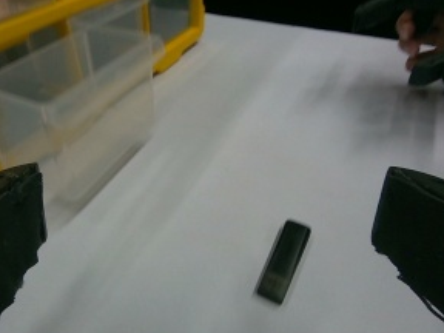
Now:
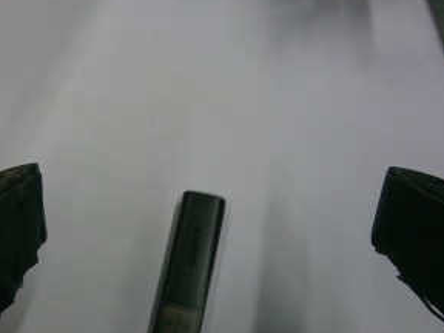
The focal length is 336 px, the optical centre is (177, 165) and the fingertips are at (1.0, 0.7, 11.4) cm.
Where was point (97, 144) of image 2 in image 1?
[235, 188]
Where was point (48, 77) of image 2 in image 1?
[209, 144]
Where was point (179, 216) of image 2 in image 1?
[280, 234]
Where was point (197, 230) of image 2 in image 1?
[292, 240]
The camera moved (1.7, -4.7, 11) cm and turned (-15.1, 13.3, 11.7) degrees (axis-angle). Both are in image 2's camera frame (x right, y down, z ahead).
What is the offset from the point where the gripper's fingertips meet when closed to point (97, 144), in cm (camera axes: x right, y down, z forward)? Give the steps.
In image 1: (235, 188)
Lens distortion: small
Without the rotation = (235, 188) rotated by (15.1, -13.3, -11.7) degrees = (151, 95)
Parallax in x = 151 - 97 = 54 px
Pixels from centre = 151 - 177 = -26 px
Depth = (focal length * move right - pixels from centre * move ahead) / parallax = (336 * 1.7 - (-26) * 11) / 54 = (571.2 - (-286)) / 54 = 857.2 / 54 = 15.9 cm
Right of the camera = (x - centre x) * depth / focal length = (97 - 177) * 15.9 / 336 = -3.8 cm
Down from the camera = (y - centre y) * depth / focal length = (144 - 165) * 15.9 / 336 = -1.0 cm
Offset = (right, down, depth) - fingertips = (-3.8, -1.0, 15.9) - (1.0, 0.7, 11.4) = (-4.8, -1.7, 4.5) cm
Between the fingers? no
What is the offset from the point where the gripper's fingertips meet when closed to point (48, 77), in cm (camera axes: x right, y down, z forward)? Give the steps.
In image 1: (209, 144)
Lens distortion: small
Without the rotation = (209, 144) rotated by (15.1, -13.3, -11.7) degrees = (116, 53)
Parallax in x = 116 - 48 = 68 px
Pixels from centre = 116 - 177 = -61 px
Depth = (focal length * move right - pixels from centre * move ahead) / parallax = (336 * 1.7 - (-61) * 11) / 68 = (571.2 - (-671)) / 68 = 1242.2 / 68 = 18.3 cm
Right of the camera = (x - centre x) * depth / focal length = (48 - 177) * 18.3 / 336 = -7.0 cm
Down from the camera = (y - centre y) * depth / focal length = (77 - 165) * 18.3 / 336 = -4.8 cm
Offset = (right, down, depth) - fingertips = (-7.0, -4.8, 18.3) - (1.0, 0.7, 11.4) = (-8.0, -5.5, 6.9) cm
Between the fingers? no
